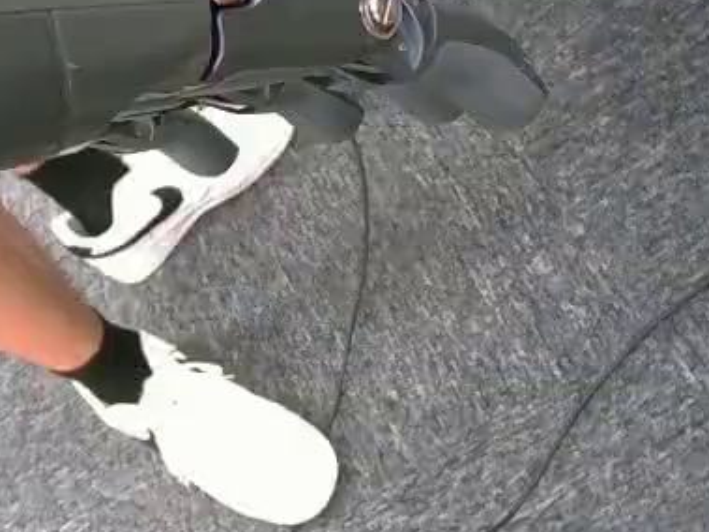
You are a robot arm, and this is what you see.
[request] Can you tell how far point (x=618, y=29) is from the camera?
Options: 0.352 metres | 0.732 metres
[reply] 0.732 metres
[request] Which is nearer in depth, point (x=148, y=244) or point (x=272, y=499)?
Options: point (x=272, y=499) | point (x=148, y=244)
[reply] point (x=272, y=499)
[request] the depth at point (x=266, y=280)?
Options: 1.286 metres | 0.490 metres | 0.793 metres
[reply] 0.793 metres
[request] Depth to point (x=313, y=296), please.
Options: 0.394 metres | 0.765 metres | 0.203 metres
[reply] 0.765 metres
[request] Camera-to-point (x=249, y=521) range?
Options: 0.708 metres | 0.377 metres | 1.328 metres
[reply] 0.708 metres
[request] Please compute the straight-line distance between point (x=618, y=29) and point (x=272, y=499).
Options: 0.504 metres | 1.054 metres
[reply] 0.504 metres
